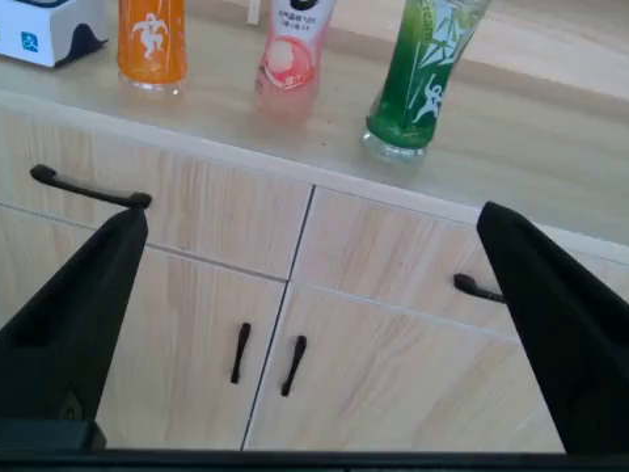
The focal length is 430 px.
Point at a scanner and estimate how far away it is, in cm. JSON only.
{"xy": [32, 30], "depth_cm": 42.4}
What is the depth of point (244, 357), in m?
0.633
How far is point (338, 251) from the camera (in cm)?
46.2
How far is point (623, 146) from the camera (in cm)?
58.0
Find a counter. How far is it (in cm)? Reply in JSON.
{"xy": [600, 125], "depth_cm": 62.3}
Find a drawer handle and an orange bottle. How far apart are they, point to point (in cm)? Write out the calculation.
Drawer handle: pixel (91, 190), depth ≈ 46.1 cm
Orange bottle: pixel (151, 38), depth ≈ 39.5 cm
Offset in the image plane ≈ 15.8 cm
Depth offset = 46.1 − 39.5 = 6.6 cm
Straight-line distance = √(offset in the image plane² + depth offset²) = √(15.8² + 6.6²) = 17.1 cm
